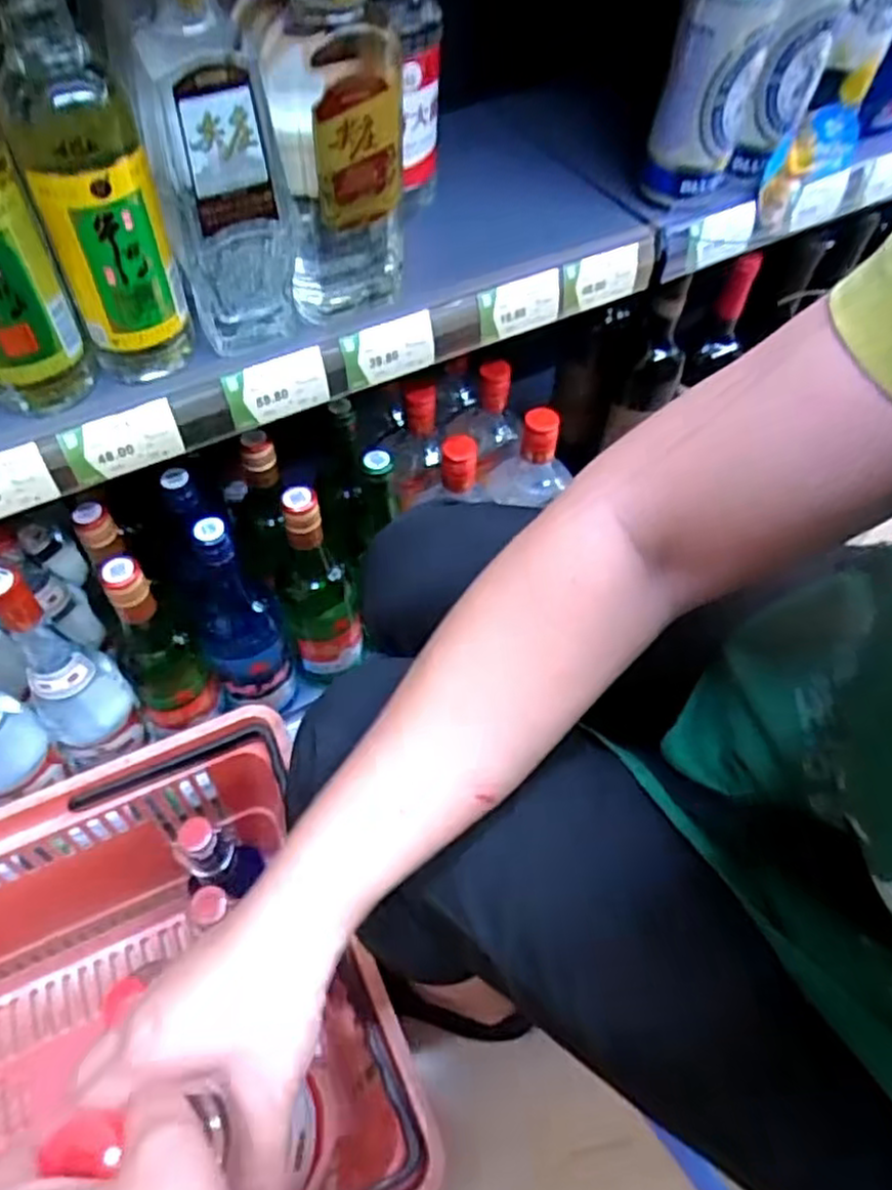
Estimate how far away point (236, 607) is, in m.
0.61
